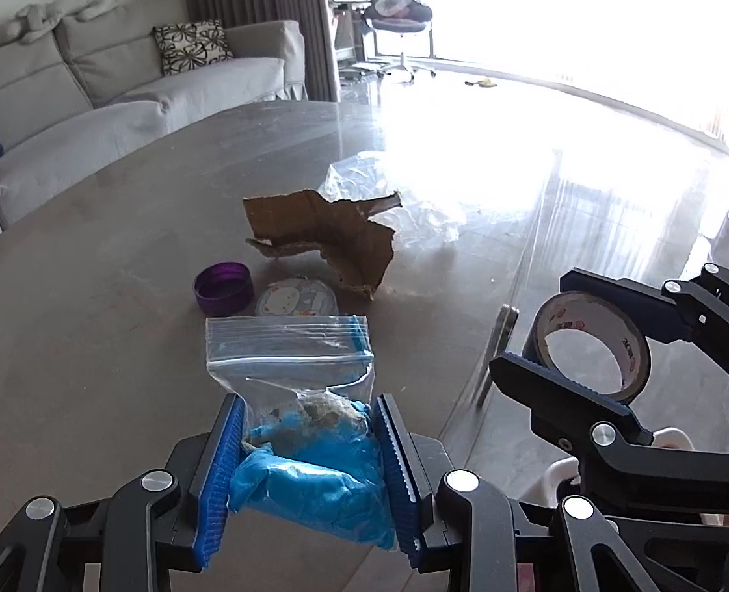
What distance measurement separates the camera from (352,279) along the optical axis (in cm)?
27.7

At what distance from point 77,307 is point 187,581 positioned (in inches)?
10.38

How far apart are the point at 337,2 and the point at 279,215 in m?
3.21

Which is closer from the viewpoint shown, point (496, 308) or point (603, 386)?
point (603, 386)

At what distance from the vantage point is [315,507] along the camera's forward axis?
84 millimetres

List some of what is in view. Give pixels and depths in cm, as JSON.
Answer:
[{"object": "purple cap", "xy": [224, 286], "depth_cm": 29.2}, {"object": "zip bag", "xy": [298, 396], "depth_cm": 11.3}]

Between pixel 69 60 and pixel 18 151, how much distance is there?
2.206 feet

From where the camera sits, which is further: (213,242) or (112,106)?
(112,106)

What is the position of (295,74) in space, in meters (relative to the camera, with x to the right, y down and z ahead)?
(-0.318, -1.152, 1.824)

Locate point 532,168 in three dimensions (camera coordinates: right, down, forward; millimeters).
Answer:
(229, -169, 484)

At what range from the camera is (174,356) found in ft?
0.82

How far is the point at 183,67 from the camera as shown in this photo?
159.7 centimetres

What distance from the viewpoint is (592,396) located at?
0.329 ft

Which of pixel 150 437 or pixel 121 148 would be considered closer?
pixel 150 437

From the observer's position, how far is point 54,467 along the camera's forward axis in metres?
0.17

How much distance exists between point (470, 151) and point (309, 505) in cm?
52.9

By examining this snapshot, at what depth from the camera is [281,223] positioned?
11.17 inches

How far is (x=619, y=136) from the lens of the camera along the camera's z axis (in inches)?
81.18
